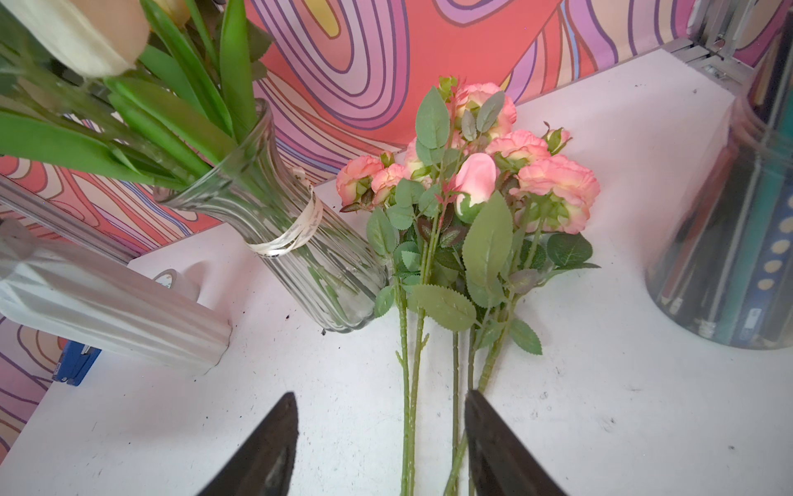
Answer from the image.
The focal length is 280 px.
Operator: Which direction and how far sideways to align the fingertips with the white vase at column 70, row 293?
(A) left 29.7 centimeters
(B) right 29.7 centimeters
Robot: A
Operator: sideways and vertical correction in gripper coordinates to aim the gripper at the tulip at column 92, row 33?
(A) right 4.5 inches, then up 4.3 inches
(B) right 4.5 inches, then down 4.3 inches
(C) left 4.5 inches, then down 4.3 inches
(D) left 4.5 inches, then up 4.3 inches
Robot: D
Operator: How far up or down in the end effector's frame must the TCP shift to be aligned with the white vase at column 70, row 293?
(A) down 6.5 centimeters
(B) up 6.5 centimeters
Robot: A
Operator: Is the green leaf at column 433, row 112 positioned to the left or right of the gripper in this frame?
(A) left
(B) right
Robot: B
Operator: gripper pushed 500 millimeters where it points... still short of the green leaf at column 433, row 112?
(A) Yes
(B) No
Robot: B
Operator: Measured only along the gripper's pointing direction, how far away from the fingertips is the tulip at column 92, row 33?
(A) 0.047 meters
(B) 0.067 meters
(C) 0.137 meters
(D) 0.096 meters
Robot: B
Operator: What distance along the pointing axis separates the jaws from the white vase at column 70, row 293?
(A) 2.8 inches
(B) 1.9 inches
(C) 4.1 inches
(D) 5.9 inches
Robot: D
